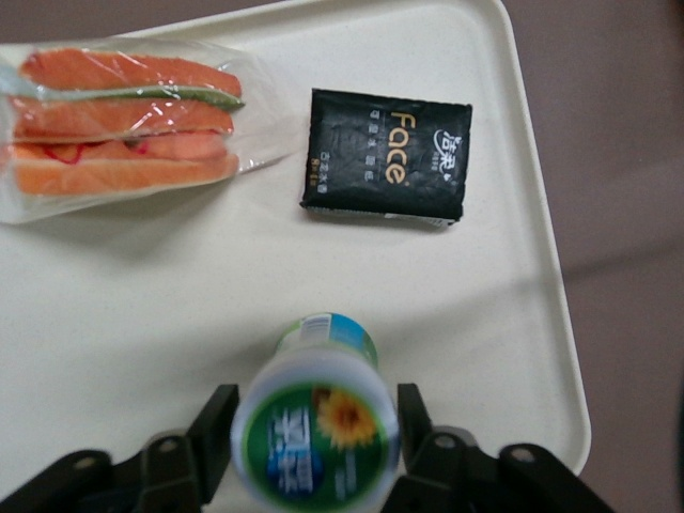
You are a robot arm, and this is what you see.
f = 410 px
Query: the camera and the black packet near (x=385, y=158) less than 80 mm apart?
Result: No
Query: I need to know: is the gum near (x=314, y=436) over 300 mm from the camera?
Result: No
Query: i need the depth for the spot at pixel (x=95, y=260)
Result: Approx. 209 mm
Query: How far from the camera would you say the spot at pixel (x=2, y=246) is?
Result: Approx. 209 mm
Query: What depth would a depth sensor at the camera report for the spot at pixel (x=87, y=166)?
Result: Approx. 125 mm
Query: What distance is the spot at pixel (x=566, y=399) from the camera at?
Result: Approx. 208 mm
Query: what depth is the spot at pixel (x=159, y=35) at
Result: Approx. 202 mm
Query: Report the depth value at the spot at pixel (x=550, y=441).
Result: Approx. 211 mm
